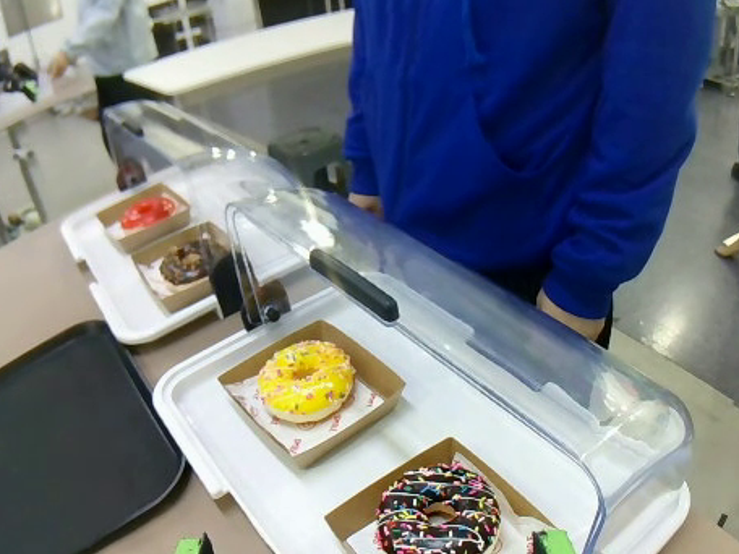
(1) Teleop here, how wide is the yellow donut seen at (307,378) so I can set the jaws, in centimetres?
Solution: Just about 9.2 centimetres.
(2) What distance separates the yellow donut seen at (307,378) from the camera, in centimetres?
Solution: About 55.2 centimetres from the camera.
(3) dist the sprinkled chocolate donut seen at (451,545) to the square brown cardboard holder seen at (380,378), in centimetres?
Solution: It's about 20.0 centimetres.
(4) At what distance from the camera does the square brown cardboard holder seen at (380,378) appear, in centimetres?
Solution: Roughly 56.1 centimetres from the viewpoint.
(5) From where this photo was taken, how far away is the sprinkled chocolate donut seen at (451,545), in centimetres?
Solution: The sprinkled chocolate donut seen at (451,545) sits about 41.0 centimetres away.
